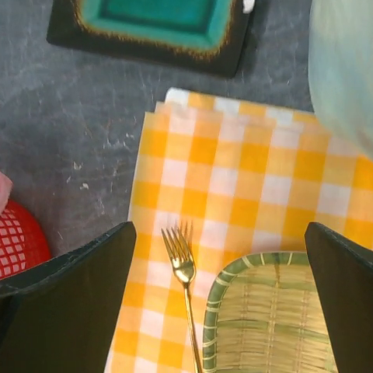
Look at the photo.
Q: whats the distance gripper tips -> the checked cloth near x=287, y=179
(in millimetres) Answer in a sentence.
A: Distance is 142 millimeters.
